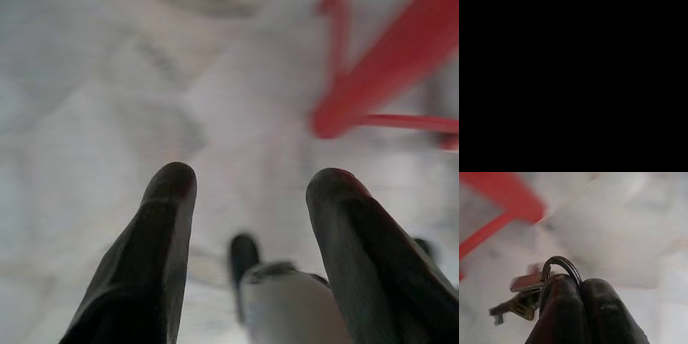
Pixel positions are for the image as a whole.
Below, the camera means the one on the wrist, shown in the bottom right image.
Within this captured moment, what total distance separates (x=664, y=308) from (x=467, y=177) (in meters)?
0.53

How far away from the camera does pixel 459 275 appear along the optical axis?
65.6cm

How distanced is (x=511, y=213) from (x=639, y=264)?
342mm

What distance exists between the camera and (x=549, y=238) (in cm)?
64.3

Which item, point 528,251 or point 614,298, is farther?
point 528,251

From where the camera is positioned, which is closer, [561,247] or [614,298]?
[614,298]

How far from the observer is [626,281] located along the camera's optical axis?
2.055 feet

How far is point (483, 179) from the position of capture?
362 mm

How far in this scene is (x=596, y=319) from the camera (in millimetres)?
66

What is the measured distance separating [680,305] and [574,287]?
0.61m

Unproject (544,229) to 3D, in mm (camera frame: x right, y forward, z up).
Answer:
(-77, 646, 74)

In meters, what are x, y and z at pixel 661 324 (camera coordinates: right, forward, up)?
(0.225, 0.615, -0.171)

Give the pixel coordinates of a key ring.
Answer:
(562,264)

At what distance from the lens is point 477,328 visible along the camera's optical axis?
63.7 centimetres

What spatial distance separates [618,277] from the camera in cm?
62.9

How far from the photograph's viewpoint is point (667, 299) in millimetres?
619

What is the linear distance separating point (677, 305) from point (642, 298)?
0.09m
